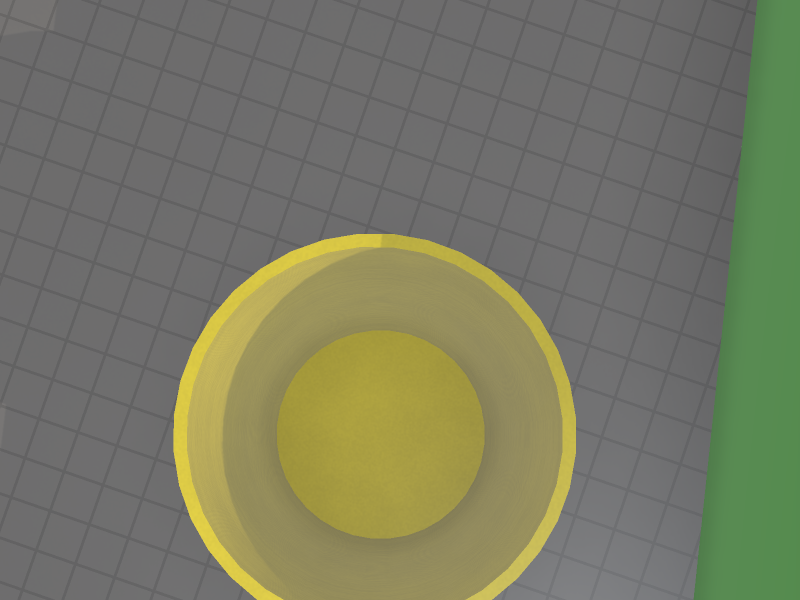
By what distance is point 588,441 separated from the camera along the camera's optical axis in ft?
1.948

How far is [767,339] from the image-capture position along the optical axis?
51.7 centimetres

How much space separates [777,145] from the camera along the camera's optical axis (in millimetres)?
535

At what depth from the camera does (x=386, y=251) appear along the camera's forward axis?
48.8cm

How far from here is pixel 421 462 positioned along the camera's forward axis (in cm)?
58.9

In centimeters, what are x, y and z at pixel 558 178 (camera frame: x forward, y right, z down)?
(59.8, 4.4, -3.4)

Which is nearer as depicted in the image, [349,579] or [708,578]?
[349,579]

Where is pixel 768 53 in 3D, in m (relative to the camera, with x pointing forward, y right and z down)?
(0.568, 0.097, -0.065)

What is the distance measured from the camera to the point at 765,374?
1.685 ft

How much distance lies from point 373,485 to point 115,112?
4.93 inches

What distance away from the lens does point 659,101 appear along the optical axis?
59.9 centimetres

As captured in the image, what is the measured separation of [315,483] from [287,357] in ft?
0.138

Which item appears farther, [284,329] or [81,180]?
[81,180]

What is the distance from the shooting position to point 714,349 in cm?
59.5

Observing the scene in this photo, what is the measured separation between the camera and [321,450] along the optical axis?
0.590 metres

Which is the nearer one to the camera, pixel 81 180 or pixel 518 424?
pixel 518 424

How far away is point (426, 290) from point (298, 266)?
4.7 centimetres

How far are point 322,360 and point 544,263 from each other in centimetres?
6.7

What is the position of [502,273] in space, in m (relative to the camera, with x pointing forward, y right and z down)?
(0.597, 0.028, -0.007)

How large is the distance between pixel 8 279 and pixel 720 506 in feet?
0.665

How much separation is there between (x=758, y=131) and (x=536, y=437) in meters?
0.115
